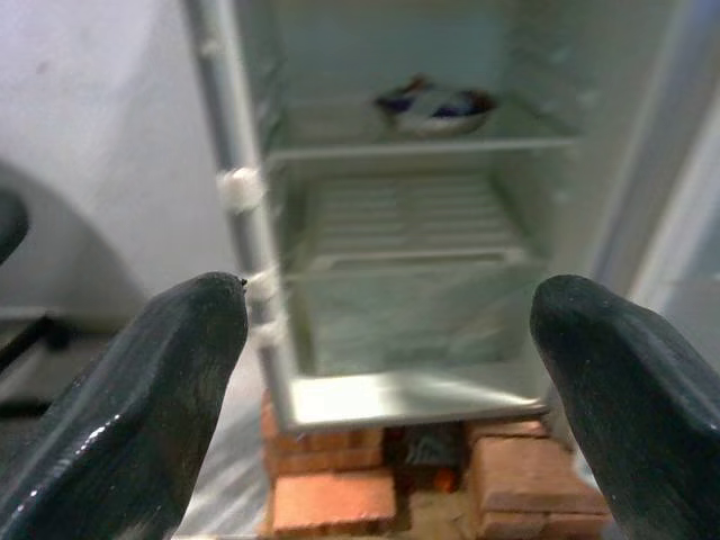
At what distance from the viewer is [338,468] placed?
0.809 m

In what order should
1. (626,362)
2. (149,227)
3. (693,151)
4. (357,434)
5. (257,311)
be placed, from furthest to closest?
(149,227) > (357,434) > (257,311) > (693,151) > (626,362)

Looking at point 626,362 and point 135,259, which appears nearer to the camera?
point 626,362

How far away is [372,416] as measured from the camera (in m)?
0.705

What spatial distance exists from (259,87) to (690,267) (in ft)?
1.426

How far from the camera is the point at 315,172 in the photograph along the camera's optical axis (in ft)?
2.694

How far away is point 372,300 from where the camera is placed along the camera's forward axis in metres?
0.667

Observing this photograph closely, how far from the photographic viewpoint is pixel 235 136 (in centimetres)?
41.9

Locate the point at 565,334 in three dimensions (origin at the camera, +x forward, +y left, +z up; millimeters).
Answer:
(85, -38, -12)

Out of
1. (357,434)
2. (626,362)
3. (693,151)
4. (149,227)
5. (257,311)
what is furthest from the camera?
(149,227)

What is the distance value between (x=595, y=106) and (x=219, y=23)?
42.3 centimetres

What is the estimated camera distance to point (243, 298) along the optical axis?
0.334ft

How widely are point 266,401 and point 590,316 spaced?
0.754 m

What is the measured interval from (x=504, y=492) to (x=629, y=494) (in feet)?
2.253

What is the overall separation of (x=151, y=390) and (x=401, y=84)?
0.755m

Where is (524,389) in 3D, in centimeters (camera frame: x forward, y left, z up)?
(74.2, -26.4, -19.5)

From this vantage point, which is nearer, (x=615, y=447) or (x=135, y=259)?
(x=615, y=447)

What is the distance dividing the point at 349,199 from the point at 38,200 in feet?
2.144

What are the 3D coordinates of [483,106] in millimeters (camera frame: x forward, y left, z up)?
(585, -155, 211)

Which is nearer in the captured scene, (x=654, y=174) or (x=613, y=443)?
(x=613, y=443)

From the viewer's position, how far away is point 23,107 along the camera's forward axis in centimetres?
82.0

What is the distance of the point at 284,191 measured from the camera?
565mm

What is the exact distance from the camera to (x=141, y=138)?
85.3 cm
